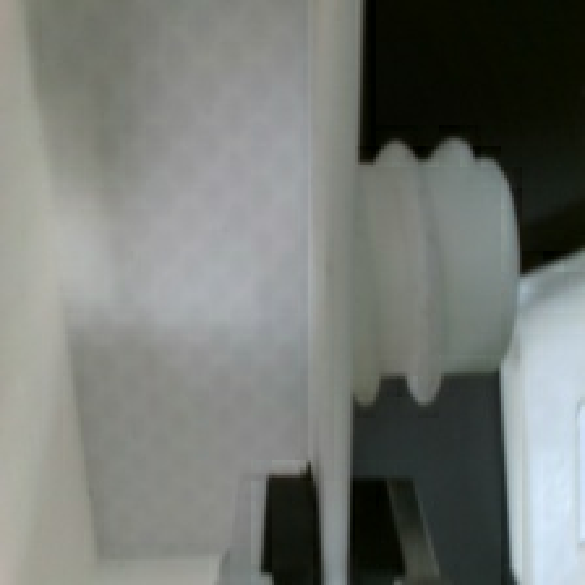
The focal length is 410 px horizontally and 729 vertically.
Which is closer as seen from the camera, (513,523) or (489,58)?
(489,58)

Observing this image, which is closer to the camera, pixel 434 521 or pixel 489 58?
pixel 489 58

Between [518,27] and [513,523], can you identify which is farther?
[513,523]

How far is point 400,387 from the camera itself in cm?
10.8

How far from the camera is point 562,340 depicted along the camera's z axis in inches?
3.69

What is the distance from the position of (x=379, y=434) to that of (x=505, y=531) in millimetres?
42

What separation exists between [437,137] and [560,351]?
0.039m

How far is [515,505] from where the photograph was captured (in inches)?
4.27

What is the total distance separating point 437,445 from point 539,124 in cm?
5.1

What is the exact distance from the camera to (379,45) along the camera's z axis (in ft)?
0.294

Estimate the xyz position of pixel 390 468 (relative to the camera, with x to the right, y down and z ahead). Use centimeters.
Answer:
(2.6, 2.8, 11.3)

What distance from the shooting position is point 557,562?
0.350 ft

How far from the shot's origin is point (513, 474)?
107 mm

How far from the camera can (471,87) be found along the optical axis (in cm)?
9.2

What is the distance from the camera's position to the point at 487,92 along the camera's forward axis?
0.092 metres

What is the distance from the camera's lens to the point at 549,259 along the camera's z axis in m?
0.101

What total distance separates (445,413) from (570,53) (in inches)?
2.20

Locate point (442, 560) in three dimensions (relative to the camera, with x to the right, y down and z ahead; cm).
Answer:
(4.3, 4.5, 12.1)

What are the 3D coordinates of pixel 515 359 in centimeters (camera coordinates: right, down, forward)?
(5.1, 0.9, 9.7)

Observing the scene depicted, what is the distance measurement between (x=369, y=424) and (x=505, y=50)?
0.059 metres

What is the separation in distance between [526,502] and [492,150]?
0.050 metres
